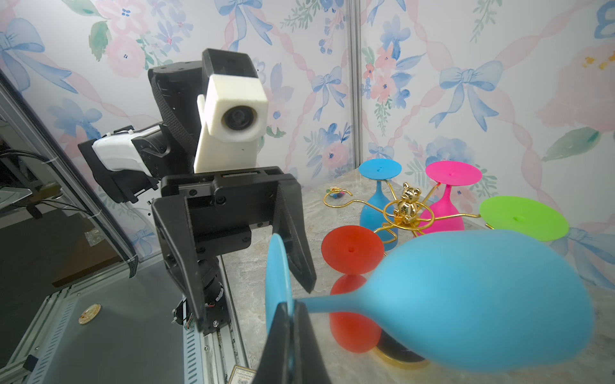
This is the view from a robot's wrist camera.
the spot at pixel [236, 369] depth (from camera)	446 mm
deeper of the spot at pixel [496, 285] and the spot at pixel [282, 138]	the spot at pixel [282, 138]
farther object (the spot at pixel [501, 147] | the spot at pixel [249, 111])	the spot at pixel [501, 147]
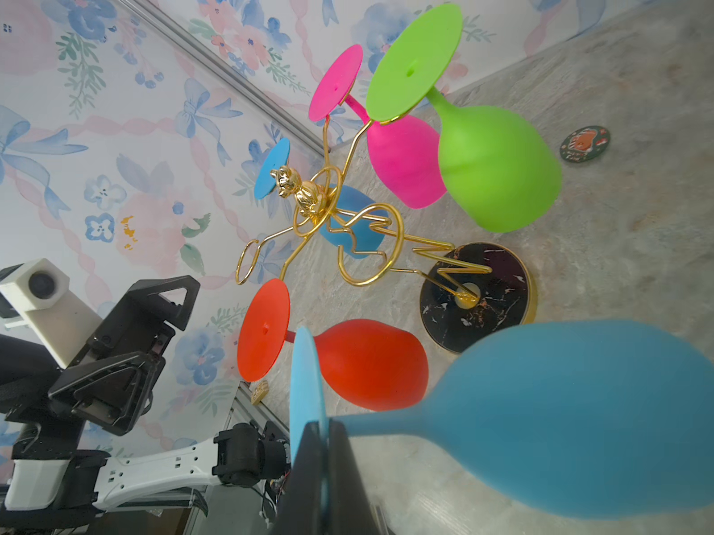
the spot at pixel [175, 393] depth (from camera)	727 mm
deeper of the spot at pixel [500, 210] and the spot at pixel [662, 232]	the spot at pixel [662, 232]
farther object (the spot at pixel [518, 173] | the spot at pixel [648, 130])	the spot at pixel [648, 130]
